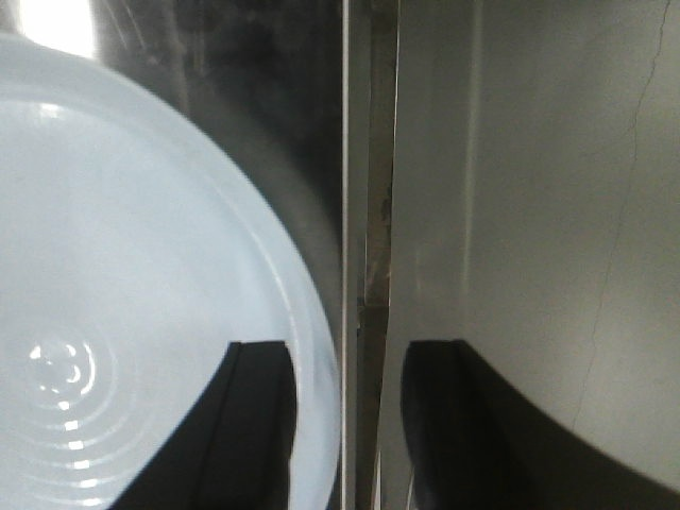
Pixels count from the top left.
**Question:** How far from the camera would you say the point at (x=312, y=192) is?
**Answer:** I'd say 0.144 metres.

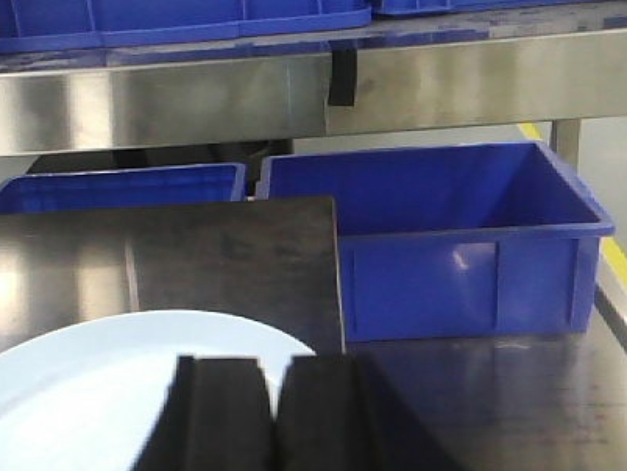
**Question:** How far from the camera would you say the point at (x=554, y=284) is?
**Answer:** I'd say 1.016 metres.

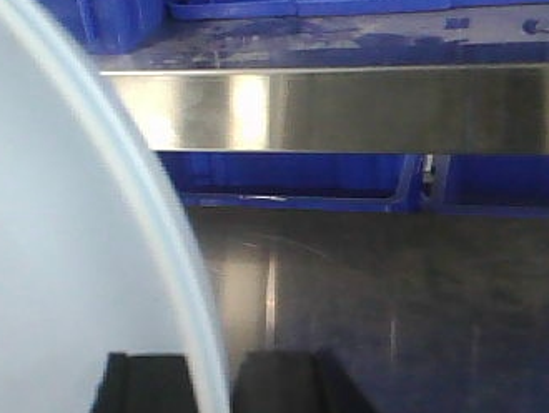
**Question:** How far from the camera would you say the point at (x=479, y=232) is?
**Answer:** I'd say 0.518 metres.

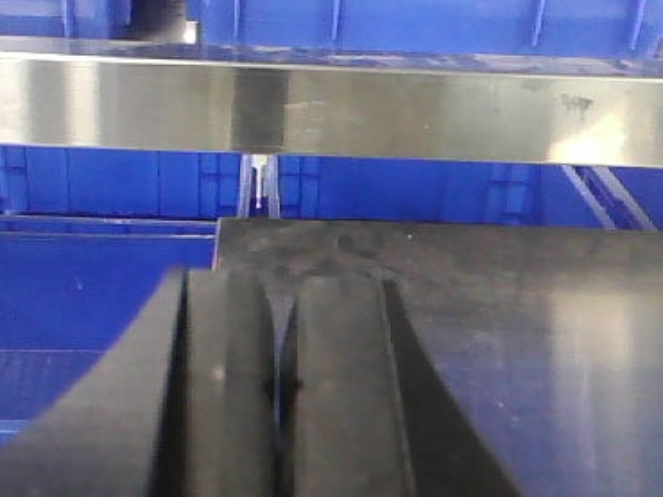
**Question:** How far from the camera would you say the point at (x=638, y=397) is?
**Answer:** I'd say 0.445 metres.

